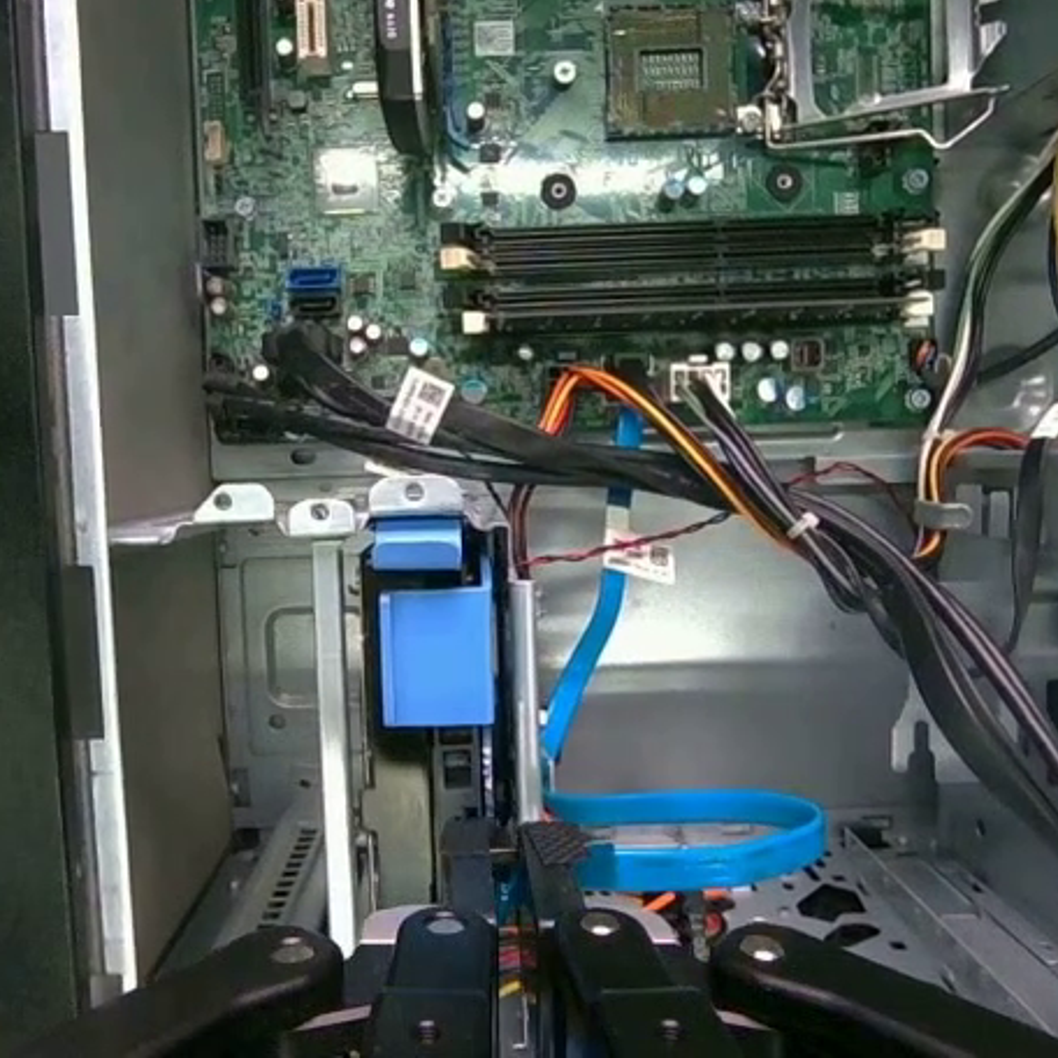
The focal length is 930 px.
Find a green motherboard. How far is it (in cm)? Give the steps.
Position in the image: (595, 77)
Edge pixels: (200, 185), (933, 185)
Size in pixels = 933 - 200 = 733 px
Physical size ≈ 24.3 cm
Distance from the camera = focal length · physical size / size in pixels = 930 · 24.3 / 733 = 30.8 cm
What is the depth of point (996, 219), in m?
0.296
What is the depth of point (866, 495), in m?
0.317
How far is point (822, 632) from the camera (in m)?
0.330
